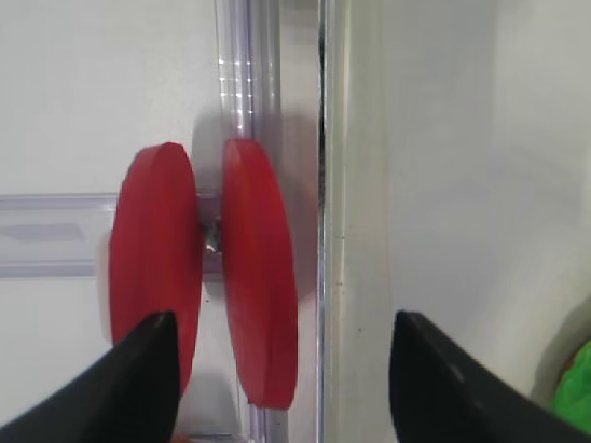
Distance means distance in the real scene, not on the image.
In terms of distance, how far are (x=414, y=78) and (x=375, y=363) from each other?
4.73 inches

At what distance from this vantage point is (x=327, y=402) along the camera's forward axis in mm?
234

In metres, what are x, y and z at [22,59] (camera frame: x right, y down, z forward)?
(-0.100, -0.059, 0.191)

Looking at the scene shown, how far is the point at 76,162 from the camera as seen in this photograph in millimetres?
203

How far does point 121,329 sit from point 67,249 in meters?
0.100

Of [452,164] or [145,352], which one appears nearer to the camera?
[145,352]

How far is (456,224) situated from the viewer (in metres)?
0.211

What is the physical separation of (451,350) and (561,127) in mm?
135

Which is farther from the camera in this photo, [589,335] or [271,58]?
[589,335]

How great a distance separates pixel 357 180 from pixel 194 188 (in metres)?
0.062

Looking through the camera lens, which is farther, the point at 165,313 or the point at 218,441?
the point at 218,441

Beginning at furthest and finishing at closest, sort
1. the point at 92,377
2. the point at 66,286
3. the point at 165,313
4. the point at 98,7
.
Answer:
1. the point at 66,286
2. the point at 98,7
3. the point at 165,313
4. the point at 92,377

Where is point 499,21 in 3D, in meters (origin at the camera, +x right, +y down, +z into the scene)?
(0.071, -0.070, 0.187)

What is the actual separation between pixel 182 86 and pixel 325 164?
0.199 feet

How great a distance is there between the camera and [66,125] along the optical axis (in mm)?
198

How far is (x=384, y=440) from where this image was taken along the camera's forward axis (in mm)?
243

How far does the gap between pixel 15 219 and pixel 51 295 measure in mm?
35

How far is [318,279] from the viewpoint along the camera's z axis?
21.7 centimetres

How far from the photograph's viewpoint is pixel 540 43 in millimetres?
189

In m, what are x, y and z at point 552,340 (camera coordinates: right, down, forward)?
(0.107, 0.049, 0.226)

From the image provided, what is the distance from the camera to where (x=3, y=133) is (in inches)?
7.83

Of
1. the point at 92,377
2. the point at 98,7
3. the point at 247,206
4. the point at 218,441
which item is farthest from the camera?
the point at 218,441

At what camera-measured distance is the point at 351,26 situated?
0.614ft
